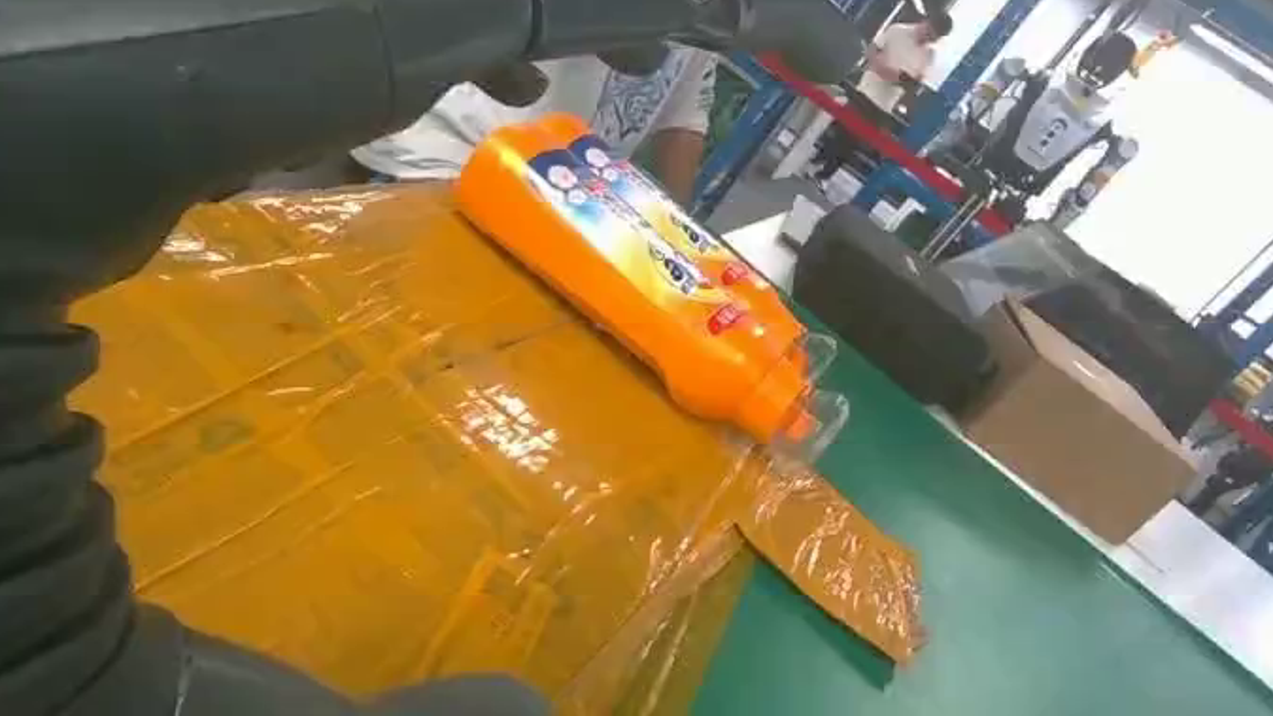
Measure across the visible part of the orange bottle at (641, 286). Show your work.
Actual size ≈ 29.5 cm
Endpoints: (471, 158), (833, 431)
Size in the image = √((833 − 471)² + (431 − 158)²) = 453 px
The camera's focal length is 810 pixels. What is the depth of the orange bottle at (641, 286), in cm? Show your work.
Depth = focal length × actual size / size in the image = 810 × 29.5 / 453 = 52.7 cm
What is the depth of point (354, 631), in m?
0.26
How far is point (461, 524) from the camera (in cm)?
33.1
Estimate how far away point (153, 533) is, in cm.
24.9
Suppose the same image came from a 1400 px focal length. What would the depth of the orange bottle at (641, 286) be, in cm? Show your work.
Depth = focal length × actual size / size in the image = 1400 × 29.5 / 453 = 91.2 cm
